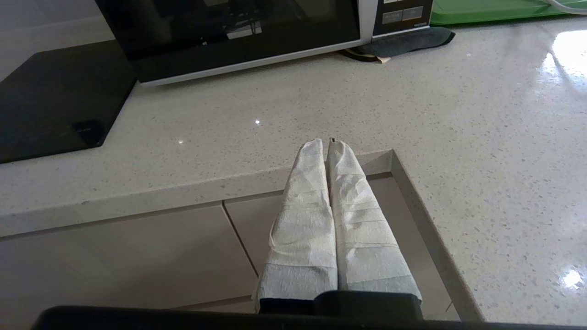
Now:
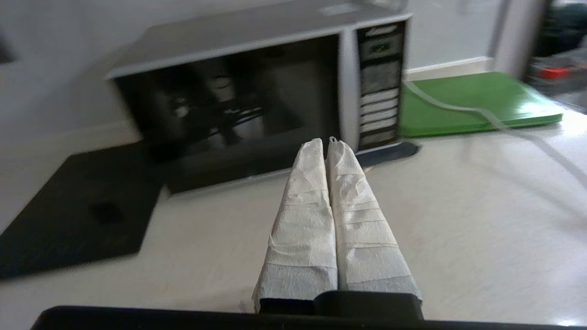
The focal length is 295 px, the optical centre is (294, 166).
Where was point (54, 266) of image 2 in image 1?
[5, 159]
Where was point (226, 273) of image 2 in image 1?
[202, 164]
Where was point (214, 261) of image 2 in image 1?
[190, 152]
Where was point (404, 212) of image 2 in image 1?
[431, 102]
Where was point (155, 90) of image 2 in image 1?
out of view
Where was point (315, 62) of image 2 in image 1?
out of view
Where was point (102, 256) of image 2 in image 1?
[60, 149]
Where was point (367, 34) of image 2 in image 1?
out of view
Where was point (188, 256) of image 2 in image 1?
[159, 148]
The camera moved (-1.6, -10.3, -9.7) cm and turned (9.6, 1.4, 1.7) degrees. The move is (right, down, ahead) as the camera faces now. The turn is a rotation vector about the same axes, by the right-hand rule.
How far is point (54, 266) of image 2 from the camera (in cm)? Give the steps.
Same point in image 1: (5, 159)
Lens distortion: small
Corrected for the turn = (5, 159) rotated by (-9.6, -1.4, -1.7) degrees = (-13, 218)
Disparity in x = -13 - 54 = -67 px
Pixels from centre = -13 - 294 = -307 px
Depth = (focal length * move right - pixels from centre * move ahead) / disparity = (295 * (-1.6) - (-307) * (-9.7)) / (-67) = (-472 - 2977.9) / (-67) = -3449.9 / (-67) = 51.5 cm
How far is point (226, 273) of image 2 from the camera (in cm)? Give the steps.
Same point in image 1: (202, 164)
Lens distortion: small
Corrected for the turn = (202, 164) rotated by (-9.6, -1.4, -1.7) degrees = (193, 217)
Disparity in y = 217 - 273 = -56 px
Pixels from centre = 217 - 166 = 51 px
Depth = (focal length * move down - pixels from centre * move ahead) / disparity = (295 * (-10.3) - 51 * (-9.7)) / (-56) = (-3038.5 - (-494.7)) / (-56) = -2543.8 / (-56) = 45.4 cm
